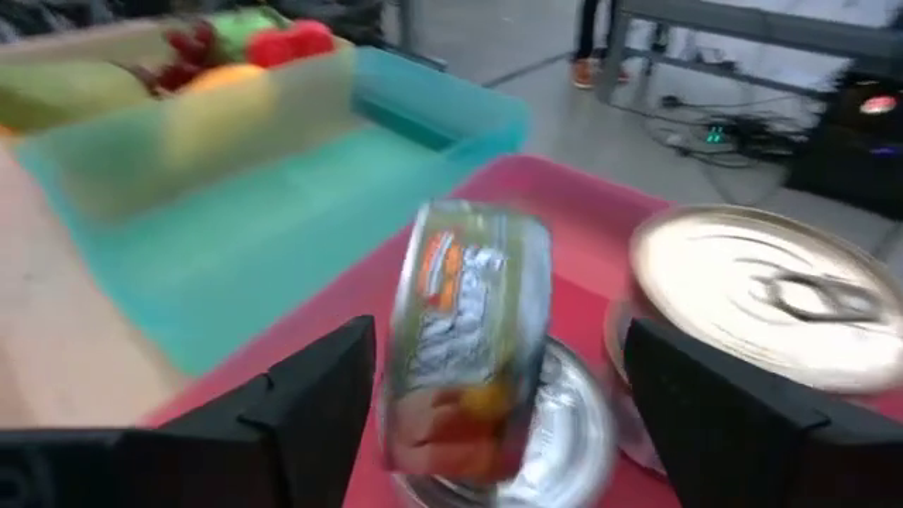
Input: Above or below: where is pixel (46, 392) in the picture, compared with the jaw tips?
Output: below
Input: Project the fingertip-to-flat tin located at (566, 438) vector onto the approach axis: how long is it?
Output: 3.1 cm
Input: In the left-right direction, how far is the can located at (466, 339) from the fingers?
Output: 0.8 cm left
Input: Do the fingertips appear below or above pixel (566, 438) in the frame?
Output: above
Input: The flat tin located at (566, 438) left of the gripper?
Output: no
